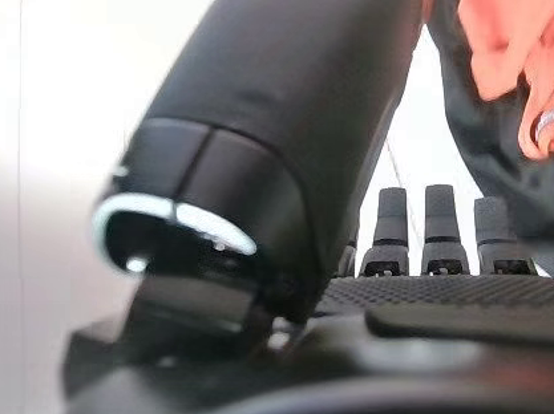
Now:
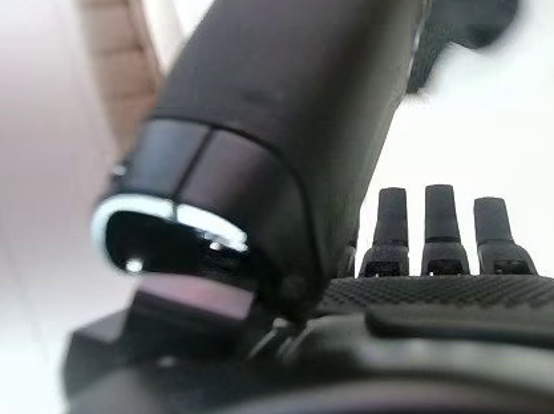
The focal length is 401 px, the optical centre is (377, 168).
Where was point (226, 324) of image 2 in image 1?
on the gripper
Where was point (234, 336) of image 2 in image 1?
on the gripper
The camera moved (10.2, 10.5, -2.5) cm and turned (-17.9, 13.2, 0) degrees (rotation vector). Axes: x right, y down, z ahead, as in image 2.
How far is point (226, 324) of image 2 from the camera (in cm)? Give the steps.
In image 1: it moves with the camera, so can't triangulate
Depth by eye ~ 4.6 cm
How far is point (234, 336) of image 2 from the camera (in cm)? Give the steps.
In image 1: it moves with the camera, so can't triangulate
Depth by eye ~ 4.6 cm
